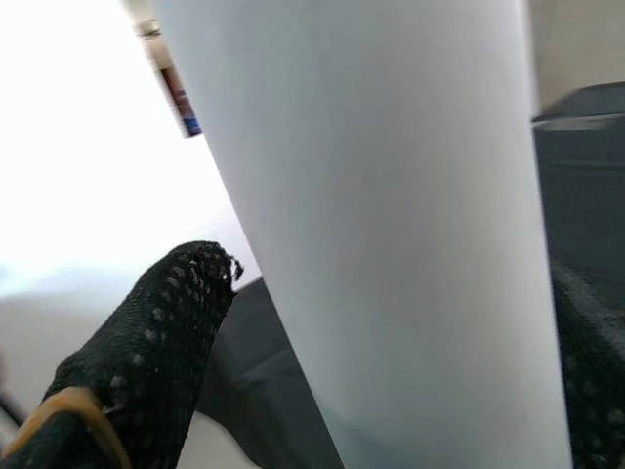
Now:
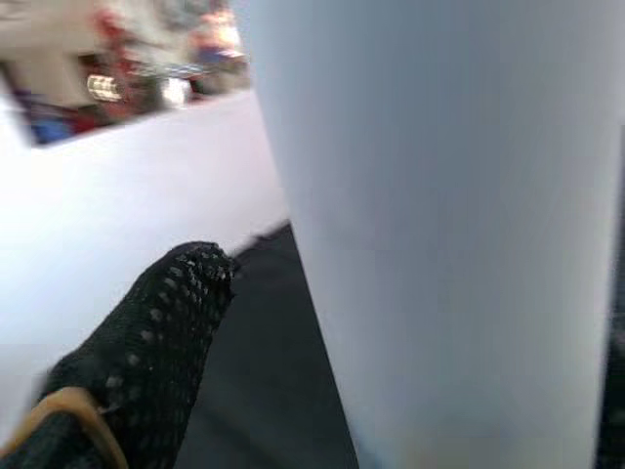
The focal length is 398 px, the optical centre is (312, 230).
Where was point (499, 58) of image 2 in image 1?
out of view
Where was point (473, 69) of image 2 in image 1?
out of view
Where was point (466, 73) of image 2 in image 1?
out of view
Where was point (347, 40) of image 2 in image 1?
out of view
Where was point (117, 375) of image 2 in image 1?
on the gripper
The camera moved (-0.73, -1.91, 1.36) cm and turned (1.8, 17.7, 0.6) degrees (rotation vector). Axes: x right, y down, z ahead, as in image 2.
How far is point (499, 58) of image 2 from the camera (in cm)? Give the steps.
Same point in image 1: out of view, so can't triangulate
Depth by eye ≈ 4.1 cm
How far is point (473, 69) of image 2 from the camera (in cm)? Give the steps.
Same point in image 1: out of view, so can't triangulate
Depth by eye ≈ 4.2 cm
